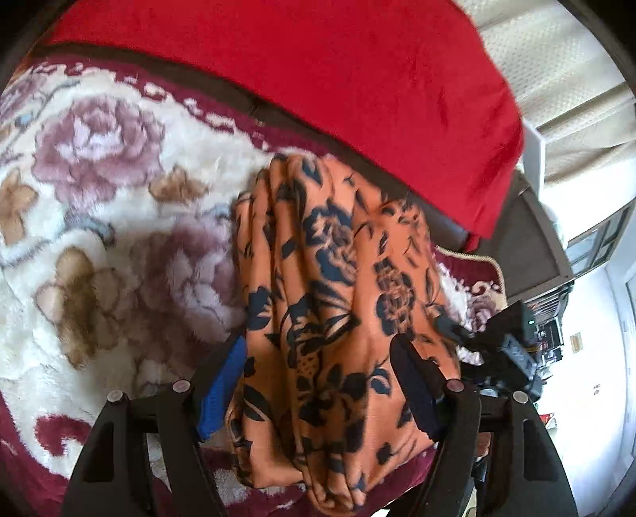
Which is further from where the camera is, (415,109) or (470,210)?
(470,210)

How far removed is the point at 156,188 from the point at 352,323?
0.174 metres

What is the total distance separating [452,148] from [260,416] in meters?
0.595

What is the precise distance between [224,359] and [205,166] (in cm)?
18.1

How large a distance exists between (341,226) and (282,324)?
6.8 centimetres

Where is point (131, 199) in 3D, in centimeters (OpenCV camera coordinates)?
(-13.8, -5.3, 13.9)

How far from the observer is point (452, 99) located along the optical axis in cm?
37.1

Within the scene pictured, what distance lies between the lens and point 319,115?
336 mm

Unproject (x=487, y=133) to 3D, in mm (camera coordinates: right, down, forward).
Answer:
(439, -352, 433)

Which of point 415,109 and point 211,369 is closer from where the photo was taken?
point 211,369

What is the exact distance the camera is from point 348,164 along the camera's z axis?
0.409 m

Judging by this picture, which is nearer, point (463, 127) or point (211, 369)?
point (211, 369)

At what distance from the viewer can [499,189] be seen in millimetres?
536

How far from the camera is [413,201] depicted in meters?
0.501

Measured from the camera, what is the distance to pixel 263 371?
0.117m

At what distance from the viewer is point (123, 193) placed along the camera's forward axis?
0.137m

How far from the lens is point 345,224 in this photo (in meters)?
0.152
